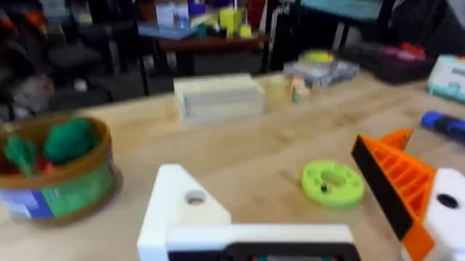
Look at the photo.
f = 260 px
Input: If you measured straight from the green disc @ (333, 183) to the blue screwdriver @ (443, 125) with a ruler, what would you get?
Output: 12.0 in
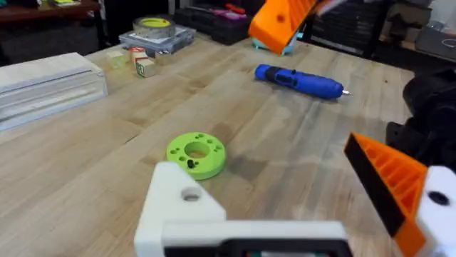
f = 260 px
Input: If you measured straight from the plain white holder @ (180, 209) to the blue screwdriver @ (299, 81) with a ruler, what would you get?
Output: 21.2 in
